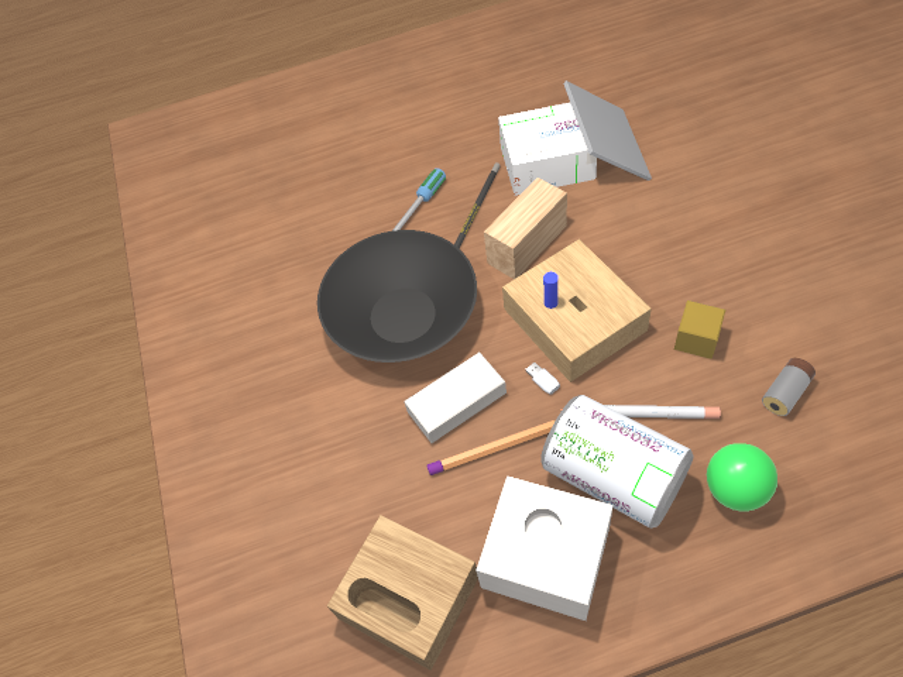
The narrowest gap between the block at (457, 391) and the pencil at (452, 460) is 0.8 inches.
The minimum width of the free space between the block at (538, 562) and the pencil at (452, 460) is 1.7 inches.
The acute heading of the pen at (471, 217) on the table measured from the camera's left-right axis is 68 deg.
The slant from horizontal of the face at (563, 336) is 0 deg.
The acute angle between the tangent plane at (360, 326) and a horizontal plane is 38 deg.
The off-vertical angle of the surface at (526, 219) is 89 deg.
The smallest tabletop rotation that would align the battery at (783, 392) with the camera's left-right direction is 50 deg.
